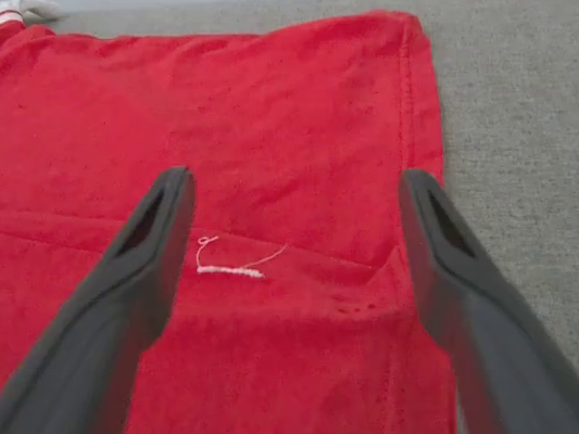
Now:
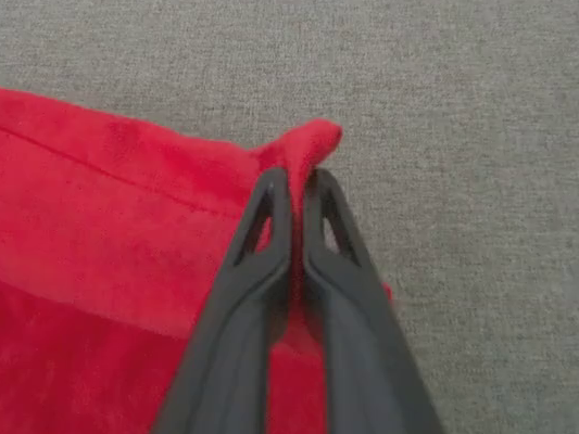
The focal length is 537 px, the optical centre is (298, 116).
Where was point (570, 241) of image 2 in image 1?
out of view
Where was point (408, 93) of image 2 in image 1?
[496, 154]
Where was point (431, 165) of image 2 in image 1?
[524, 214]
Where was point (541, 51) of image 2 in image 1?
out of view
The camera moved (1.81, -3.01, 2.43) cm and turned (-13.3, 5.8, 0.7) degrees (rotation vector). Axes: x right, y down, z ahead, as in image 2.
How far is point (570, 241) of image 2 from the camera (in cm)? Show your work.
In image 1: out of view, so can't triangulate
Depth by eye ≈ 17.5 cm
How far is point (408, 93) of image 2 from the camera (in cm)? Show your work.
In image 1: (496, 154)
Lens distortion: small
Corrected for the turn = (496, 154) rotated by (13.3, -5.8, -0.7) degrees = (438, 27)
Shift in y = 27 − 93 = -66 px
Pixels from centre = 27 − 116 = -89 px
Depth = (focal length × move down − pixels from centre × move ahead) ÷ shift = (537 × (-3.01) − (-89) × 2.43) ÷ (-66) = (-1616.37 − (-216.27)) ÷ (-66) = -1400.1 ÷ (-66) = 21.2 cm
